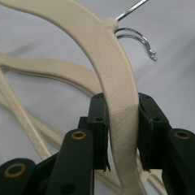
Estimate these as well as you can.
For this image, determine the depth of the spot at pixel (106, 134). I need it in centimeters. It's roughly 7.7 cm from the lens.
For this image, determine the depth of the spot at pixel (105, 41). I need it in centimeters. It's roughly 8.2 cm from the lens.
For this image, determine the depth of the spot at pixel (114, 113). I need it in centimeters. It's roughly 8.6 cm from the lens.
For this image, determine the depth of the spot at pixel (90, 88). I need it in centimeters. It's roughly 16.3 cm from the lens.
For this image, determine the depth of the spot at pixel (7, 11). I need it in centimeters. It's roughly 18.6 cm from the lens.
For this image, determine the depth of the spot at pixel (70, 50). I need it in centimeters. It's roughly 18.1 cm from the lens.
